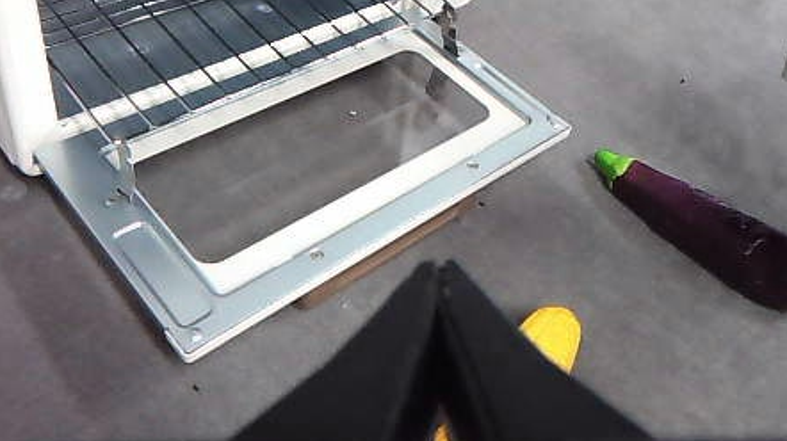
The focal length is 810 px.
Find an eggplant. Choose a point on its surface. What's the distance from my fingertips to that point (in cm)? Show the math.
Where the fingertips would meet: pixel (443, 319), depth ≈ 12.3 cm
Eggplant: pixel (741, 249), depth ≈ 51.9 cm
Ahead = object depth − fingertip depth = 51.9 − 12.3 = 39.6 cm
Right of the fingertips ≈ 19.4 cm
Down from the fingertips ≈ 5.0 cm
Straight-line distance = √(ahead² + right² + down²) = √(39.6² + 19.4² + 5.0²) = 44.4 cm
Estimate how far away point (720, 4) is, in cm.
79.6
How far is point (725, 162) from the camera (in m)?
0.63
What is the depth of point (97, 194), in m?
0.43
